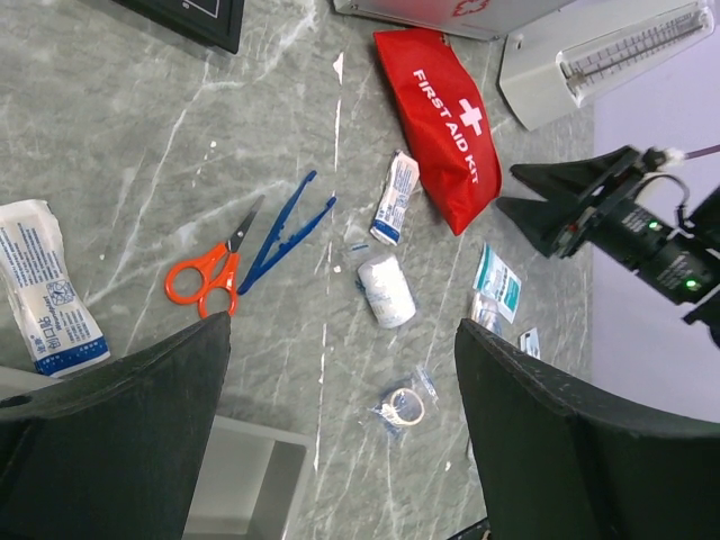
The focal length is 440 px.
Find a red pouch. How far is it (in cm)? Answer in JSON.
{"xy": [443, 117], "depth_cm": 38.4}
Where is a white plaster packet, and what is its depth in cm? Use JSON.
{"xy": [403, 174], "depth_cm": 38.9}
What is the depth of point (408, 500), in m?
0.397
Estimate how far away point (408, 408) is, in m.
0.365
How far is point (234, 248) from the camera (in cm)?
28.1
